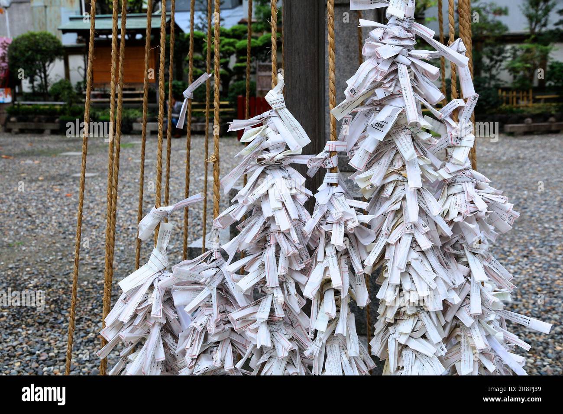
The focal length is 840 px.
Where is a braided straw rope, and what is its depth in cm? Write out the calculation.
Pixel: (360, 40)
Opposite edges: (359, 10), (360, 64)
Size in pixels = √((360 - 359)² + (64 - 10)²) = 54 px
Physical size ≈ 7.5 cm
Distance from the camera = focal length × physical size / size in pixels = 840 × 7.5 / 54 = 116.7 cm
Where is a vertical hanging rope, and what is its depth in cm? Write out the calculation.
Pixel: (360, 61)
Opposite edges: (360, 10), (369, 350)
Size in pixels = √((369 - 360)² + (350 - 10)²) = 340 px
Physical size ≈ 47.0 cm
Distance from the camera = focal length × physical size / size in pixels = 840 × 47.0 / 340 = 116.1 cm
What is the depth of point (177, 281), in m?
1.04
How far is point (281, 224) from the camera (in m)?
1.02
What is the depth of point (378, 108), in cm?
102.3
